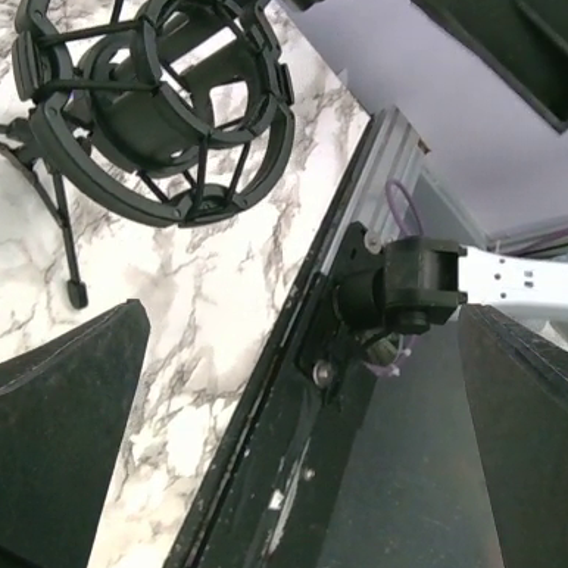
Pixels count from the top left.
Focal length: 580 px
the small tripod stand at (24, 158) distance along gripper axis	23.4cm
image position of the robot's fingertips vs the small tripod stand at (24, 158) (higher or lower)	lower
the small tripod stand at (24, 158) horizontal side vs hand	left
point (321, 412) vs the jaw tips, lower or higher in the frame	lower
